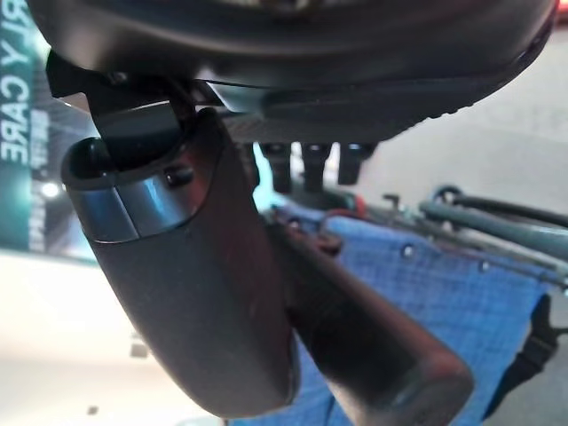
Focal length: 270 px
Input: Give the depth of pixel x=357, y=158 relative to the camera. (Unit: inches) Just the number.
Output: 5.2
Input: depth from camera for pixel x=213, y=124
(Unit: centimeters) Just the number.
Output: 6.0
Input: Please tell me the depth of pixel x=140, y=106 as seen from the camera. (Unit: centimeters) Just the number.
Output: 5.3
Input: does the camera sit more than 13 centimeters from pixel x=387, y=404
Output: No
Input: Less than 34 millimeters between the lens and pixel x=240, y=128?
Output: No
